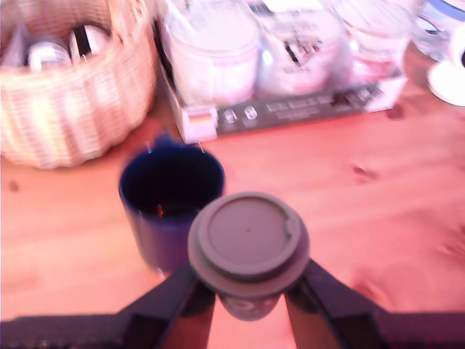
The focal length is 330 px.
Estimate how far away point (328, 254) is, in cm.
33.1
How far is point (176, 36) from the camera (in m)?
0.335
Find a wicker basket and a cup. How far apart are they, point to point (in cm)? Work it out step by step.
Wicker basket: at (65, 114), depth ≈ 30.6 cm
Cup: at (173, 179), depth ≈ 30.8 cm
Offset in the image plane ≈ 11.5 cm
Depth offset = 30.8 − 30.6 = 0.2 cm
Distance = √(offset in the image plane² + depth offset²) = √(11.5² + 0.2²) = 11.5 cm
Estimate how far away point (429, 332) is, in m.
0.053
